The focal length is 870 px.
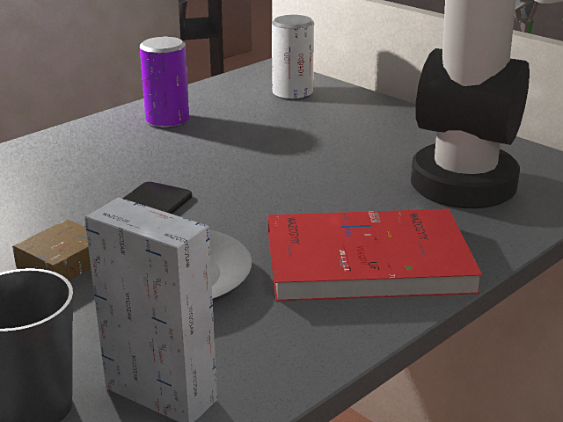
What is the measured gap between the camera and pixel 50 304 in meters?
0.730

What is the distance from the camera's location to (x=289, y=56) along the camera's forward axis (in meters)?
1.345

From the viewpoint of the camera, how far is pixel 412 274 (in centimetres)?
88.3

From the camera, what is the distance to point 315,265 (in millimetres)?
900

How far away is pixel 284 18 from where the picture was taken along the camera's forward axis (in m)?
1.355

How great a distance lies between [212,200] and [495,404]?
2.266ft

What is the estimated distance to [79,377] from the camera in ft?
2.540

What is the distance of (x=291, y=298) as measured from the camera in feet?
2.898

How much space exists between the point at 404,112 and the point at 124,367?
740 mm

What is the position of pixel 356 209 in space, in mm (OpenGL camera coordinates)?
(91, 2, -1056)

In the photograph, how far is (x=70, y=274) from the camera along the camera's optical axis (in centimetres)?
91.5

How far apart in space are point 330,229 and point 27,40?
818 millimetres

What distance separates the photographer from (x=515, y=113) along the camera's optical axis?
1030 mm

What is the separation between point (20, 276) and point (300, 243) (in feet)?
1.056

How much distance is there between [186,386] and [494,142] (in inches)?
21.15

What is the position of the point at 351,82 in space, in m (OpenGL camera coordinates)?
(0.118, 0.217, -1.468)

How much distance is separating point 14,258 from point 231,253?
23.6 centimetres

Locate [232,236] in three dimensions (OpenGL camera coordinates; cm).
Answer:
(-5.6, -3.0, -99.8)
